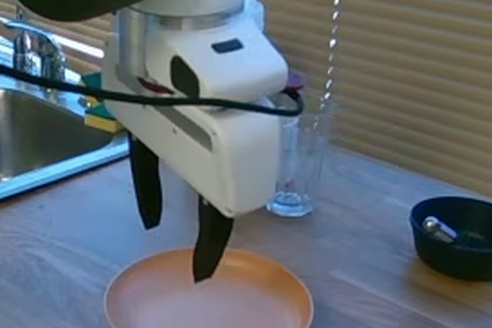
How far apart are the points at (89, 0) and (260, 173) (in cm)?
15.5
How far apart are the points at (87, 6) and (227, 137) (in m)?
0.116
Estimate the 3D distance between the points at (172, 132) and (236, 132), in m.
0.085
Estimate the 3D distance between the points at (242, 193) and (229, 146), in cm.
3.5
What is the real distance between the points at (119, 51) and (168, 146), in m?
0.089
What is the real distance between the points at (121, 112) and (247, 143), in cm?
16.8
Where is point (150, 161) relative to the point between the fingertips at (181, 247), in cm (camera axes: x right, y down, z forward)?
-2.6, -7.2, -1.8
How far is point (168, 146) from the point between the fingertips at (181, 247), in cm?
11.0
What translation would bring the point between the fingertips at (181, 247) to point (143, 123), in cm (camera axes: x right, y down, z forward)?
-3.1, -9.6, -5.7
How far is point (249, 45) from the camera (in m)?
0.454
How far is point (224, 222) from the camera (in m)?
0.534
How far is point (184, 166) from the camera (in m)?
0.517
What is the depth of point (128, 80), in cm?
56.0
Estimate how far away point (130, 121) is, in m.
0.574
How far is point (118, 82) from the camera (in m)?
0.573
